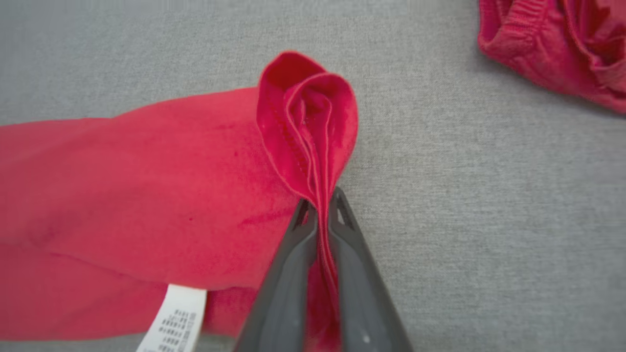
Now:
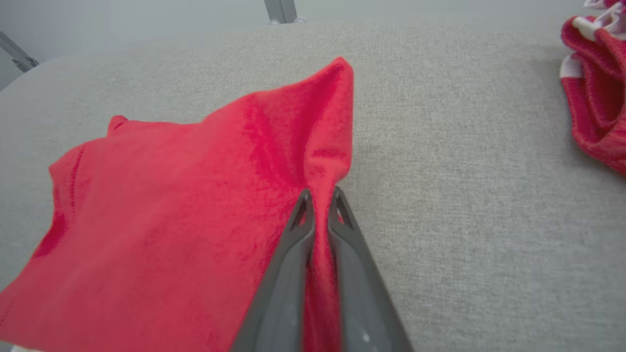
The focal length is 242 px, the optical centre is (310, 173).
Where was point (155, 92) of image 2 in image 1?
[58, 41]
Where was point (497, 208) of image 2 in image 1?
[397, 117]
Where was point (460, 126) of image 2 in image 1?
[371, 42]
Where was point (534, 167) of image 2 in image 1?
[438, 76]
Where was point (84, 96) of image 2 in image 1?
out of view
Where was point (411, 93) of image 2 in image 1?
[324, 13]
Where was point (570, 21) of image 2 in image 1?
out of view
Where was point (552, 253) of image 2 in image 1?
[446, 154]
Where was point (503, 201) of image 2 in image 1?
[404, 110]
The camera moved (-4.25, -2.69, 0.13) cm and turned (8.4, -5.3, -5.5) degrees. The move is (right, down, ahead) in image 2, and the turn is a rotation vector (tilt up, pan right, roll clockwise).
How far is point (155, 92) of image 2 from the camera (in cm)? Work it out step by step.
In image 1: (58, 41)
Lens distortion: too large to triangulate
Depth by eye ≈ 25.4 cm
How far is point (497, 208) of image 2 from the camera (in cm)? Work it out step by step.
In image 1: (397, 117)
Lens distortion: small
Corrected for the turn = (397, 117) rotated by (-8.4, 5.3, 5.5) degrees = (425, 162)
Parallax in x = 425 − 497 = -72 px
Pixels from centre = 425 − 310 = 115 px
Depth = (focal length × move right − pixels from centre × move ahead) ÷ parallax = (242 × (-4.25) − 115 × 0.13) ÷ (-72) = (-1028.5 − 14.95) ÷ (-72) = -1043.45 ÷ (-72) = 14.5 cm
